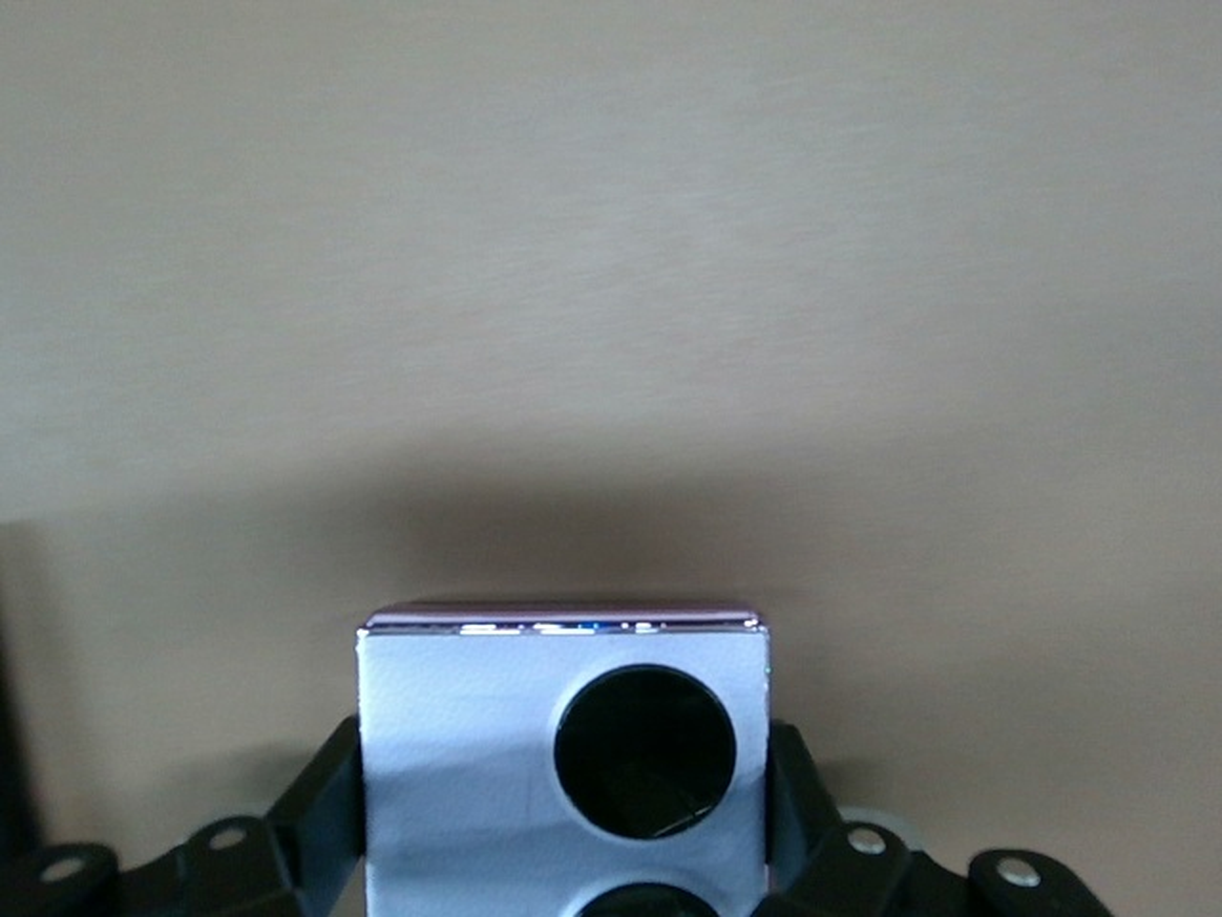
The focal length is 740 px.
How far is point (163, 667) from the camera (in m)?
0.146
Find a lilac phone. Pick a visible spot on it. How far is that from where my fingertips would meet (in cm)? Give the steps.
Where the fingertips would meet: pixel (570, 746), depth ≈ 16.4 cm
Lilac phone: pixel (564, 755), depth ≈ 13.0 cm
Forward = object depth − fingertip depth = 13.0 − 16.4 = -3.4 cm
Right of the fingertips ≈ 0.1 cm
Down from the fingertips ≈ -1.2 cm
Total distance = √(forward² + right² + down²) = √((-3.4)² + 0.1² + (-1.2)²) = 3.6 cm
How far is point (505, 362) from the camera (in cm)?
14.2
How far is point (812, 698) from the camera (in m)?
0.149
